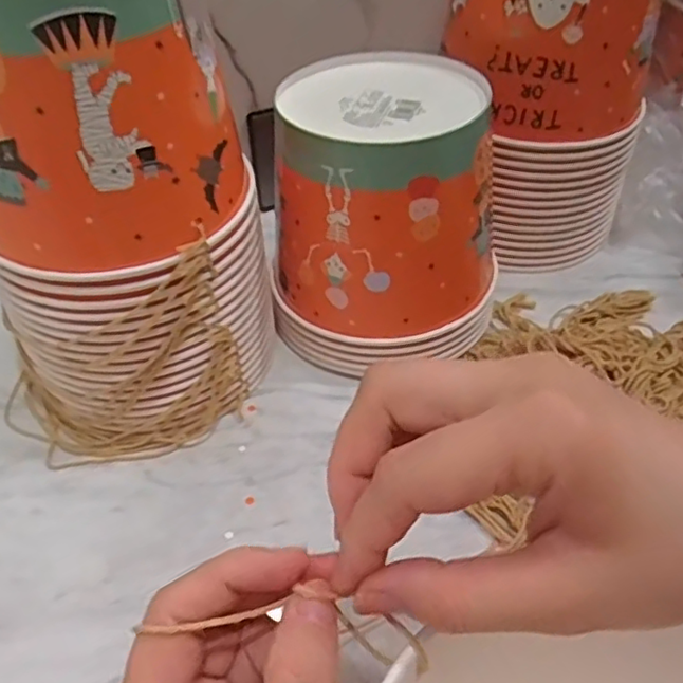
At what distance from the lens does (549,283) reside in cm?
53.8

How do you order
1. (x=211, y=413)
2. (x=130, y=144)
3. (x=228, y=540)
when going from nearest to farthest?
(x=130, y=144)
(x=228, y=540)
(x=211, y=413)

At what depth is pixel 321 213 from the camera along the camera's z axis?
393 millimetres

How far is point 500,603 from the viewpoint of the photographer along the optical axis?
0.604ft

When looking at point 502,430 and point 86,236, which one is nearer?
point 502,430

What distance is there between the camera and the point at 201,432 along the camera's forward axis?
1.403 feet

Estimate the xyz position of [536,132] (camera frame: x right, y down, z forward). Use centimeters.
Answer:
(13.7, -14.6, 46.5)

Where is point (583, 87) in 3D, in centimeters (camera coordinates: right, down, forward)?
(16.2, -17.0, 44.4)

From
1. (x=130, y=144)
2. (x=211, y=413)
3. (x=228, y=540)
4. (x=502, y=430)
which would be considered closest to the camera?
(x=502, y=430)

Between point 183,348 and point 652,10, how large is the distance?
370mm

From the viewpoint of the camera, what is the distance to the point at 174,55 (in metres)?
0.304

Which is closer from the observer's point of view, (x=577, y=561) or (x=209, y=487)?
(x=577, y=561)

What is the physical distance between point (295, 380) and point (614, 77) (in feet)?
0.977

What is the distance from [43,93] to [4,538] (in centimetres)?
25.1

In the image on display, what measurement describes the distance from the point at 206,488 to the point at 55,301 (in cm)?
14.0

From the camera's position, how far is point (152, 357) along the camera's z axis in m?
0.379

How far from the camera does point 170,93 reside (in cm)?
30.8

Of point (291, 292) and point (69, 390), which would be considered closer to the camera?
point (69, 390)

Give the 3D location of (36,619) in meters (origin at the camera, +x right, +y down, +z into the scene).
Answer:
(-0.160, 0.146, 0.349)

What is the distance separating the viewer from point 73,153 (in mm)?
300

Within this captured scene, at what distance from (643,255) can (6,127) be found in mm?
480

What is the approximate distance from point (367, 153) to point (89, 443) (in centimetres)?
25.1

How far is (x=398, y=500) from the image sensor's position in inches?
7.36
